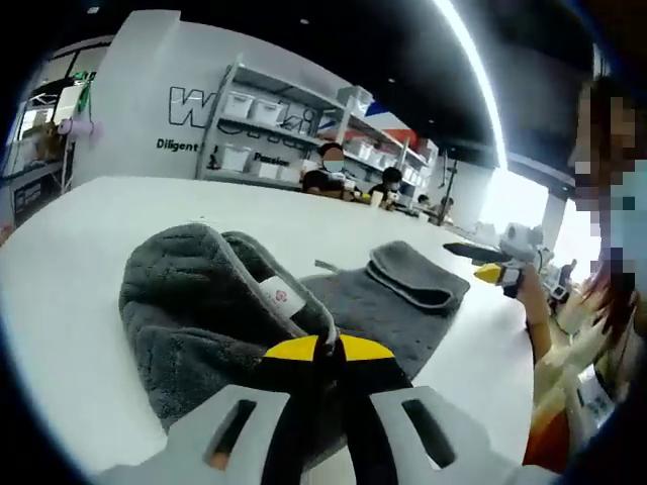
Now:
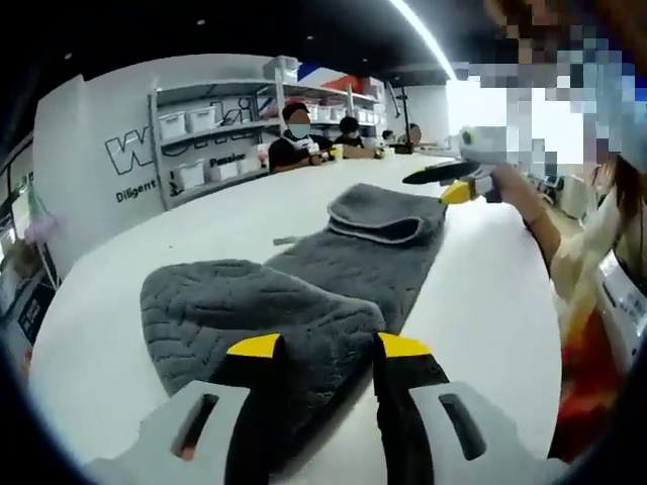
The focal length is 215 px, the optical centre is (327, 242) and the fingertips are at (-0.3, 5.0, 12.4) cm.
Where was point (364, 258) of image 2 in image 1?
[393, 309]
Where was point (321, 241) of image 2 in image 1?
[359, 281]
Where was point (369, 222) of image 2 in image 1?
[403, 280]
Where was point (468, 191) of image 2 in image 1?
[498, 275]
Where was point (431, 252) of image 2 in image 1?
[447, 323]
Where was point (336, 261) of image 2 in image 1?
[369, 303]
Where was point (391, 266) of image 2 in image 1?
[415, 324]
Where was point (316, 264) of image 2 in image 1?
[351, 299]
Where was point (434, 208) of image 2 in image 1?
[458, 287]
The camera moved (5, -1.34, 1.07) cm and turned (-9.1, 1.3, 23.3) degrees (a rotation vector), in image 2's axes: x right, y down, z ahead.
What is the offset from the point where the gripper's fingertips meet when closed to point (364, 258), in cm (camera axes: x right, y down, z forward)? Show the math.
In image 1: (393, 309)
Lens distortion: too large to triangulate
Estimated depth ≈ 22.9 cm
Right of the camera = (x − centre x) × depth ÷ focal length = (364 − 327) × 22.9 ÷ 215 = 3.9 cm
Down from the camera = (y − centre y) × depth ÷ focal length = (258 − 242) × 22.9 ÷ 215 = 1.7 cm
Offset = (right, down, depth) − fingertips = (3.9, 1.7, 22.9) − (-0.3, 5.0, 12.4) = (4.2, -3.3, 10.5) cm
Is that point where the fingertips would close? no
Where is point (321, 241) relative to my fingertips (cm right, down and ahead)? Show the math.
In image 1: (359, 281)
Lens distortion: small
With the camera's turn undone = (359, 281) rotated by (9.1, -1.3, -23.3) degrees = (360, 233)
Shift in x = 360 − 321 = 39 px
Pixels from centre = 360 − 327 = 33 px
Depth = (focal length × move right − pixels from centre × move ahead) ÷ shift = (215 × 5 − 33 × 1.07) ÷ 39 = (1075 − 35.31) ÷ 39 = 1039.69 ÷ 39 = 26.7 cm
Right of the camera = (x − centre x) × depth ÷ focal length = (321 − 327) × 26.7 ÷ 215 = -0.7 cm
Down from the camera = (y − centre y) × depth ÷ focal length = (241 − 242) × 26.7 ÷ 215 = -0.1 cm
Offset = (right, down, depth) − fingertips = (-0.7, -0.1, 26.7) − (-0.3, 5.0, 12.4) = (-0.4, -5.1, 14.3) cm
Is that point where the fingertips would close? no
